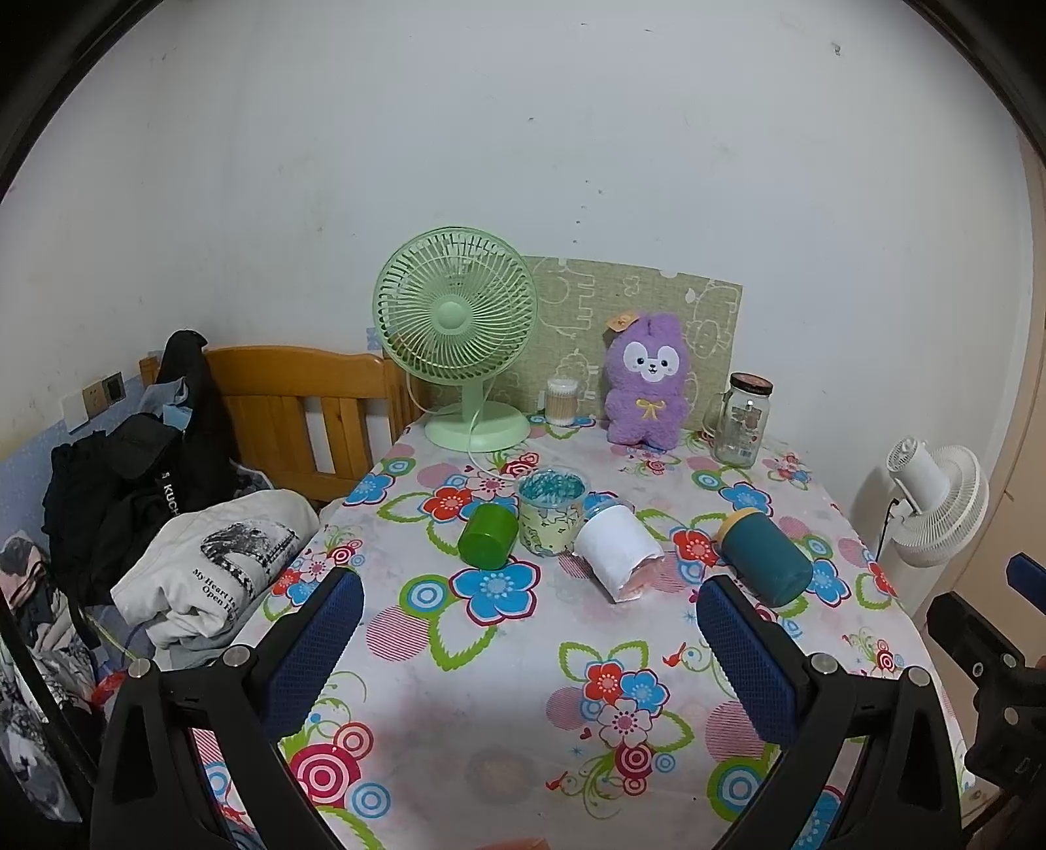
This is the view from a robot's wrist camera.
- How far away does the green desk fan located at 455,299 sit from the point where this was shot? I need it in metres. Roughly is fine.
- About 0.47 metres.
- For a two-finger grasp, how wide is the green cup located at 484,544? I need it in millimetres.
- Around 48 millimetres, I'd say.
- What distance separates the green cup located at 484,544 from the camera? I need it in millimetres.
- It's roughly 376 millimetres from the lens.
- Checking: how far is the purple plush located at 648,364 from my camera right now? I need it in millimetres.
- The depth is 608 millimetres.
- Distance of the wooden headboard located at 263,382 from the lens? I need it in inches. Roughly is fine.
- About 30 inches from the camera.
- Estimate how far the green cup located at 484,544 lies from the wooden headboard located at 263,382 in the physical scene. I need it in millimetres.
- I get 711 millimetres.
